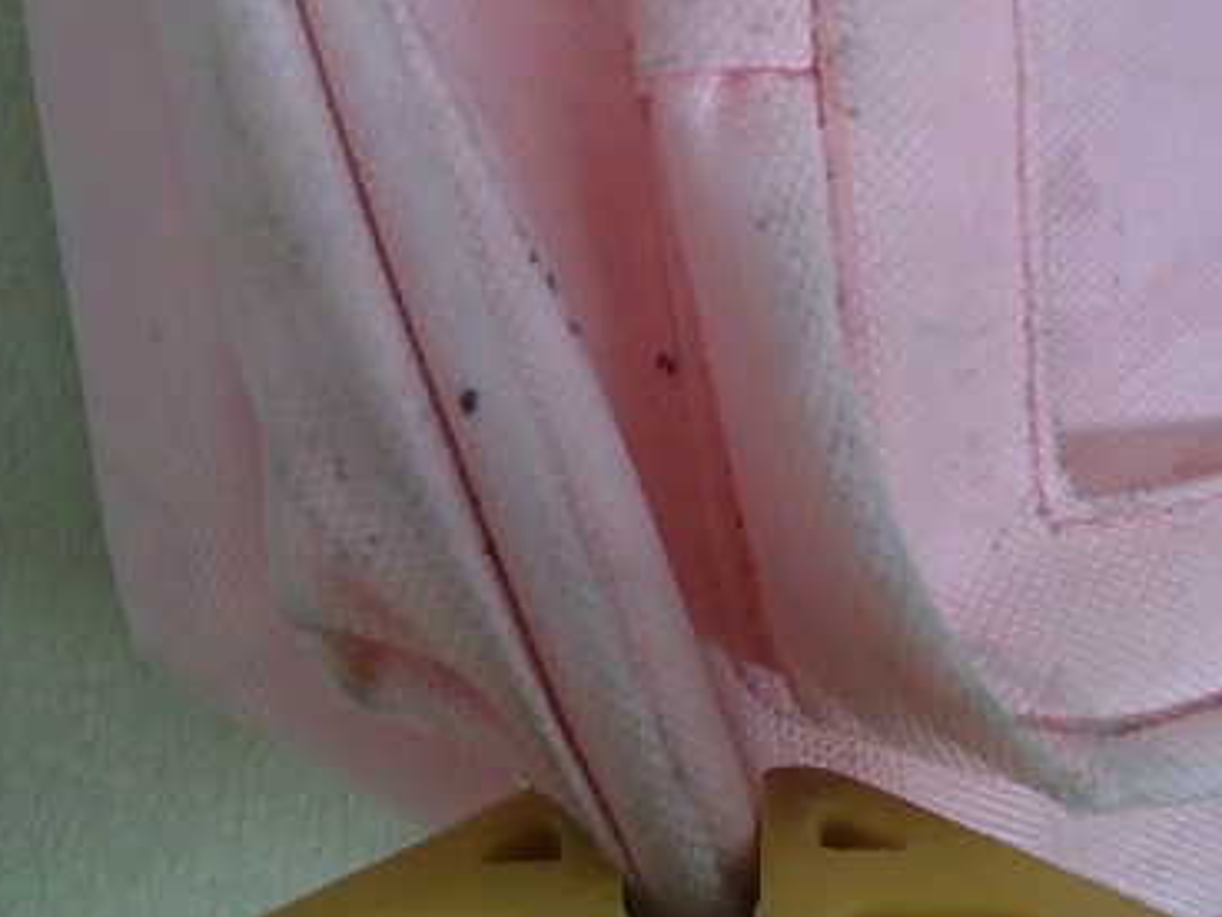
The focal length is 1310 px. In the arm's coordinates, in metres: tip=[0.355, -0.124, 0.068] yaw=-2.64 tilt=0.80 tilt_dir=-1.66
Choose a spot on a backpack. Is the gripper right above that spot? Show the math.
Backpack: at (934, 187)
Going straight down, the gripper lands at: (450, 768)
Error right in the picture ≈ 0.005 m
Error up in the picture ≈ 0.045 m
Picture right, in the arm's axes = (cos(yaw), sin(yaw)) = (cos(-2.64), sin(-2.64)) = (-0.877, -0.481)
Picture up, in the arm's axes = (-sin(yaw), cos(yaw)) = (0.481, -0.877)
Move = error right × picture right + error up × picture up = 0.005 × (-0.877, -0.481) + 0.045 × (0.481, -0.877) = (0.017, -0.042) m
Target = tip + move = (0.355, -0.124) + (0.017, -0.042) = (0.372, -0.166) m
Distance to move = √(0.017² + (-0.042)²) = 0.045 m
Lined up (within 0.02 m)? 0.045 ≥ 0.02, so no
